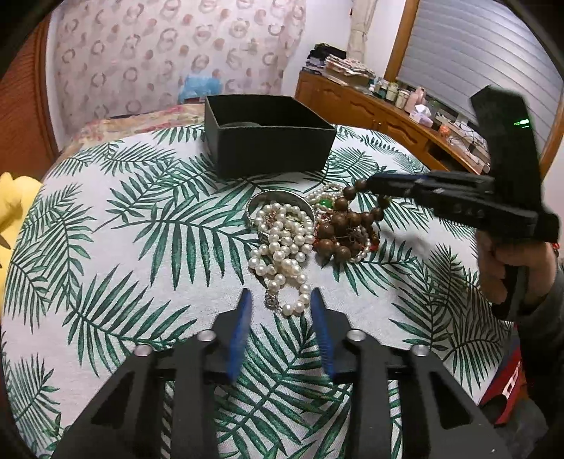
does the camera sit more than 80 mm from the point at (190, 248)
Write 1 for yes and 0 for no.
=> 1
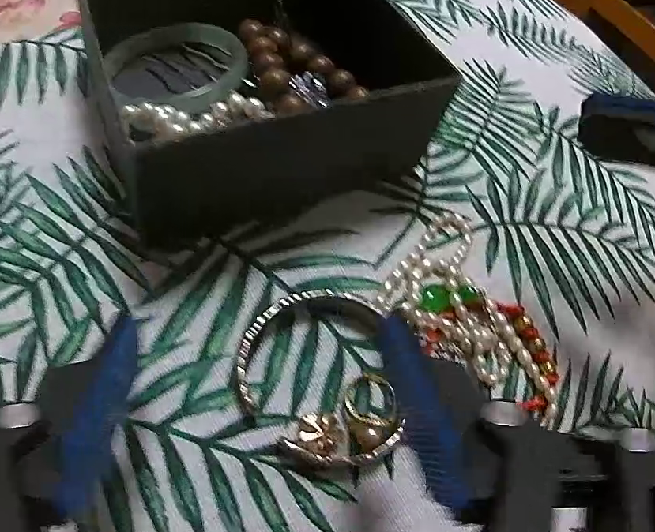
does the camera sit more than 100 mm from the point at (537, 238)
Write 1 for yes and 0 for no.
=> 1
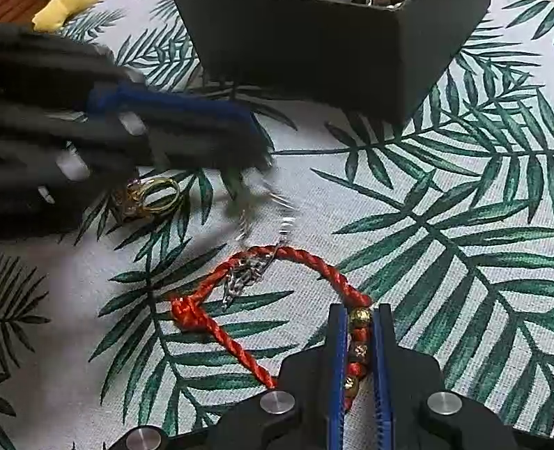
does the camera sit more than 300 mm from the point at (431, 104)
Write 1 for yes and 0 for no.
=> 0
